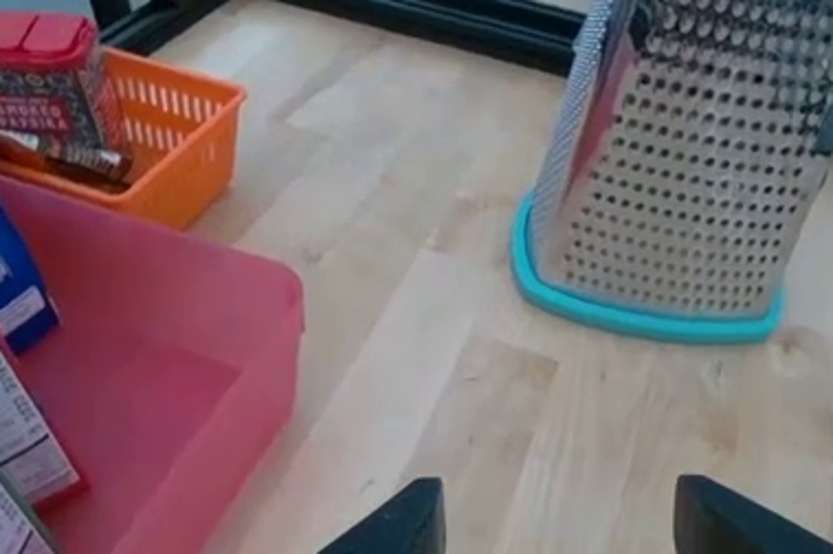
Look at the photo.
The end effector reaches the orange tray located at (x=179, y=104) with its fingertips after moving 0.184 m to the left, 0.063 m up and 0.325 m forward.
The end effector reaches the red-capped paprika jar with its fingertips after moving 0.231 m to the left, 0.083 m up and 0.266 m forward.
